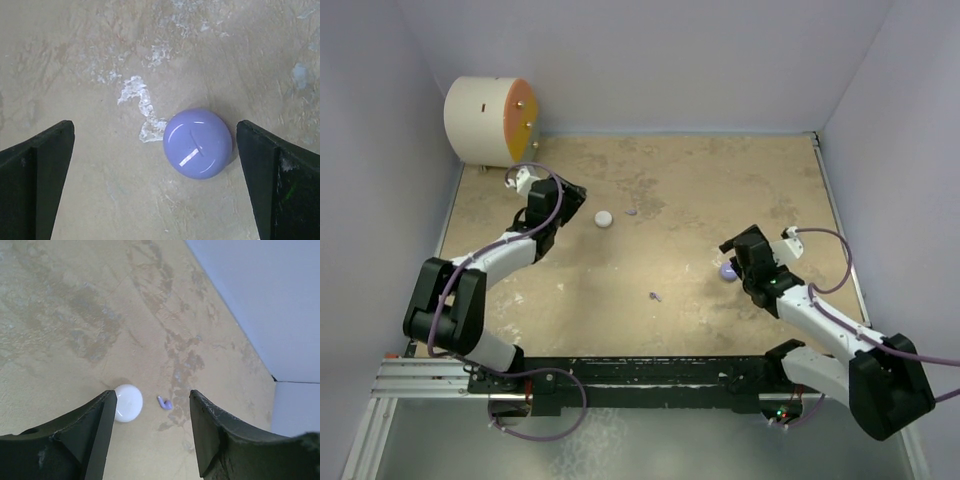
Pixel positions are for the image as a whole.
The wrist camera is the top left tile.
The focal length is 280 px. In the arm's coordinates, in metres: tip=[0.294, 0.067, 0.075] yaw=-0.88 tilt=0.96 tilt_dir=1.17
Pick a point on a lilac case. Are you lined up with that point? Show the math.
Lilac case: at (198, 143)
Going straight down, the gripper lands at: (190, 117)
Error right in the picture ≈ 0.006 m
Error up in the picture ≈ -0.016 m
Picture right, in the arm's axes = (cos(yaw), sin(yaw)) = (cos(-0.88), sin(-0.88)) = (0.637, -0.771)
Picture up, in the arm's axes = (-sin(yaw), cos(yaw)) = (0.771, 0.637)
Move = error right × picture right + error up × picture up = 0.006 × (0.637, -0.771) + (-0.016) × (0.771, 0.637) = (-0.009, -0.015) m
Target = tip + move = (0.294, 0.067) + (-0.009, -0.015) = (0.285, 0.052) m
Length of the move = √((-0.009)² + (-0.015)²) = 0.017 m
Lined up (within 0.02 m)? 0.017 < 0.02, so yes
